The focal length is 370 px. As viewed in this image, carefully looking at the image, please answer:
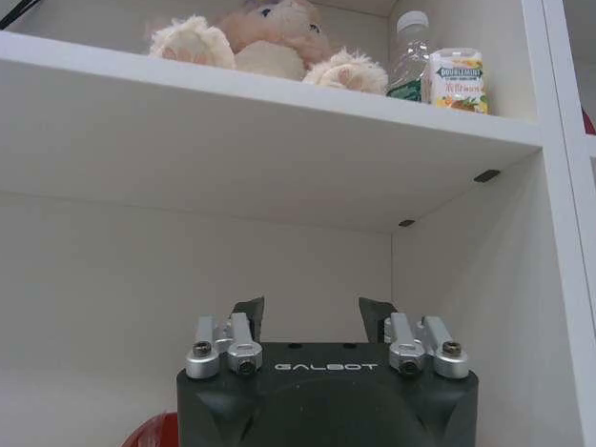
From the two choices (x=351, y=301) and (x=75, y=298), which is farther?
(x=351, y=301)

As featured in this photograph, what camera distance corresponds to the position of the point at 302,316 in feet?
1.389

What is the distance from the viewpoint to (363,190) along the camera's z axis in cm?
33.6

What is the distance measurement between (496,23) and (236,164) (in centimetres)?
24.7

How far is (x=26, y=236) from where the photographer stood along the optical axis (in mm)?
388

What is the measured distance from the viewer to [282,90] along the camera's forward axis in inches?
8.65

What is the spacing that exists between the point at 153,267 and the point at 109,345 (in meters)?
0.089

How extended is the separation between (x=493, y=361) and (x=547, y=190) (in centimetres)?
12.8

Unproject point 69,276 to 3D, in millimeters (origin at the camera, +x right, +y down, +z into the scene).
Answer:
(-240, 56, 386)

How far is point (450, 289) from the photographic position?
0.335m

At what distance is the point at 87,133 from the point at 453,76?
279mm

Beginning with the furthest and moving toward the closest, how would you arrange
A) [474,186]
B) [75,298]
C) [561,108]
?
[75,298] → [474,186] → [561,108]

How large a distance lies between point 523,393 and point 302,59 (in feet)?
1.196

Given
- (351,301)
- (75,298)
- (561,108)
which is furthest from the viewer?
(351,301)

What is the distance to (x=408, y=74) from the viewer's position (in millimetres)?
353

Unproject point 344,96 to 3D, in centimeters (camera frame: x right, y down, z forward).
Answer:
(2.8, -7.7, 22.7)

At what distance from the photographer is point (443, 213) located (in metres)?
0.359

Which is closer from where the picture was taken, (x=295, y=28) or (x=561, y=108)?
(x=561, y=108)

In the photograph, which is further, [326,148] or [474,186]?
[474,186]

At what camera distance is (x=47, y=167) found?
12.78 inches

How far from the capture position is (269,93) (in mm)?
218

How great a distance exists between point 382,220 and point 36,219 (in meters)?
0.376

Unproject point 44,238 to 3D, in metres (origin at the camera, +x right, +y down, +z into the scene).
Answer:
(-0.270, 0.016, 0.391)
